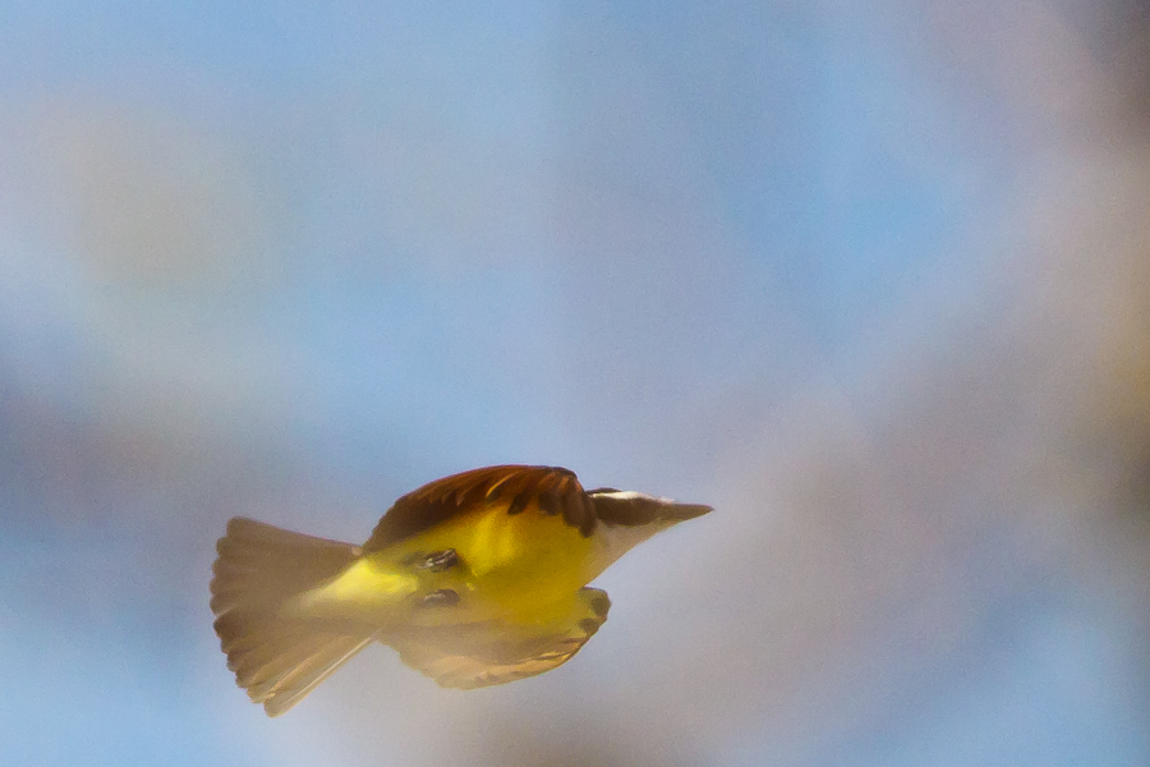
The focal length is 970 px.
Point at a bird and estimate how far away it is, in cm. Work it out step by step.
Position in the image: (433, 581)
Opposite edges: (215, 630), (709, 508)
Size in the image = sqrt((709 - 215)^2 + (630 - 508)^2) = 509 px
Real size: about 22.5 cm
Distance from the camera = focal length * real size / size in the image = 970 * 22.5 / 509 = 42.9 cm
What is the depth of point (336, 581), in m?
0.43
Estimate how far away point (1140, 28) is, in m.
0.48
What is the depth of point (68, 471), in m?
0.46
